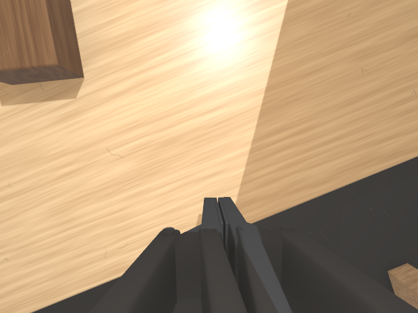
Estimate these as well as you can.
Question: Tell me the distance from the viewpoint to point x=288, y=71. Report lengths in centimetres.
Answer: 13.8 cm from the camera.

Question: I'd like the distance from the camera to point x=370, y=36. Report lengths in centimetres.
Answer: Roughly 13.7 cm.

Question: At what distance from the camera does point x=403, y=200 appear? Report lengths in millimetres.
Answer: About 967 mm.

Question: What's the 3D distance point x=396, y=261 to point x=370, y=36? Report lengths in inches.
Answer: roughly 55.0 in

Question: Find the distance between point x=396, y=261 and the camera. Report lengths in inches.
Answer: 39.6 in or so.

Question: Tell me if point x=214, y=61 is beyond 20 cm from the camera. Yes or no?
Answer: No.

